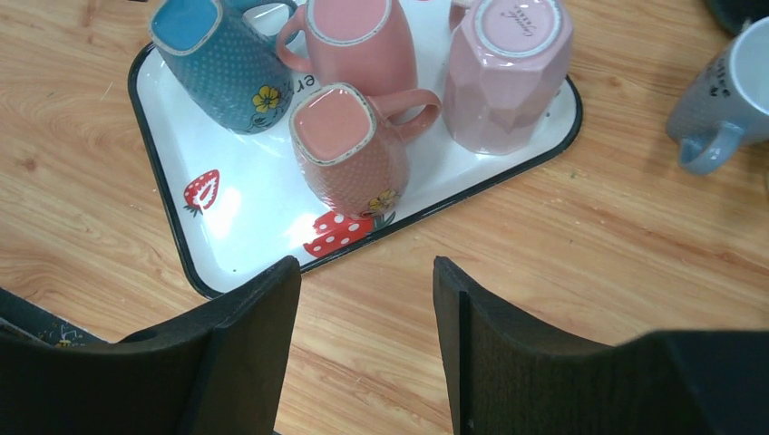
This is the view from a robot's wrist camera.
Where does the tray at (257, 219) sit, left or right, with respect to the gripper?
The answer is left.

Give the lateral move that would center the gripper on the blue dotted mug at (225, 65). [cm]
That's 10.6 cm to the left.

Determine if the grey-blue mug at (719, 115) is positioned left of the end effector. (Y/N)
N

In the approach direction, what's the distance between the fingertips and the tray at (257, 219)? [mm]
136 mm.

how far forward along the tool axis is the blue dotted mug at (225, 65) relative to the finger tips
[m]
Still 0.179 m.

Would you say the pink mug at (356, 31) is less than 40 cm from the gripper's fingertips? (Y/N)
Y

